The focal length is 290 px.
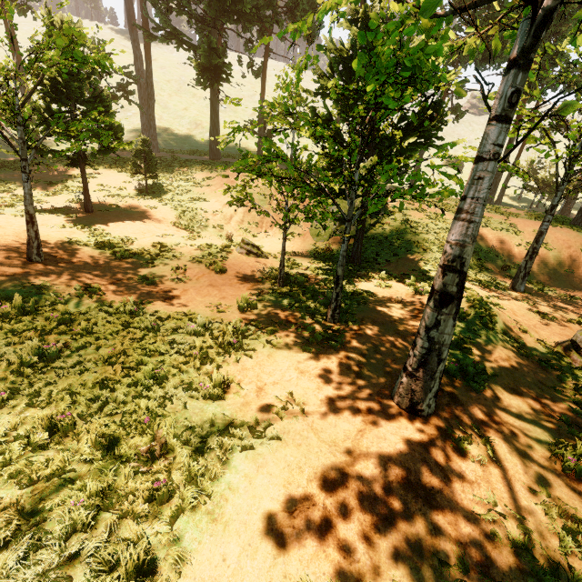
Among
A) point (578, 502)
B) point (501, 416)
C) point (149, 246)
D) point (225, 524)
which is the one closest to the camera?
point (225, 524)

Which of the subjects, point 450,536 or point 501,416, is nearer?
point 450,536

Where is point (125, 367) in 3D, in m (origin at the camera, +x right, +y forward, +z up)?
(-3.45, 6.09, -1.61)

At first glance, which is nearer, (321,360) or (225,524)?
(225,524)

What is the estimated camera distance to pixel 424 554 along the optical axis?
3.67 m

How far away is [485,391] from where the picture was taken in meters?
6.91

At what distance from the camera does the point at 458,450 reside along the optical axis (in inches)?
205

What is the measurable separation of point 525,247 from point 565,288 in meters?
3.56

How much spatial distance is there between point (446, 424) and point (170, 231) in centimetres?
1526

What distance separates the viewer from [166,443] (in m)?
4.41

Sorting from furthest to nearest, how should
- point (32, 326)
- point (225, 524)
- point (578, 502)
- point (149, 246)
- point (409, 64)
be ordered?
point (149, 246)
point (32, 326)
point (578, 502)
point (409, 64)
point (225, 524)

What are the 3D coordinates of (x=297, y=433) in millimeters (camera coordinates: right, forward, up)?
(116, 4941, -2417)

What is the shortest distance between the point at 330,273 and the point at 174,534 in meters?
11.9

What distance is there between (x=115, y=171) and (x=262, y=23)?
18.1 metres

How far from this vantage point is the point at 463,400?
648 centimetres

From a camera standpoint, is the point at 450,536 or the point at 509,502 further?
the point at 509,502

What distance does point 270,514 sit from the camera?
3691mm

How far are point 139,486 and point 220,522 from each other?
1.07 metres

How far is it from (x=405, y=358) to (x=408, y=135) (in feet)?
32.0

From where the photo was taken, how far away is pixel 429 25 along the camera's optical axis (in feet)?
19.4

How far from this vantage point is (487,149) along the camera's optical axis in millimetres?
4465

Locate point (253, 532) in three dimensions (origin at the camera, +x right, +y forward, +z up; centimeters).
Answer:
(-45, 348, -289)

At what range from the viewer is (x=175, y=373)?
6180 millimetres
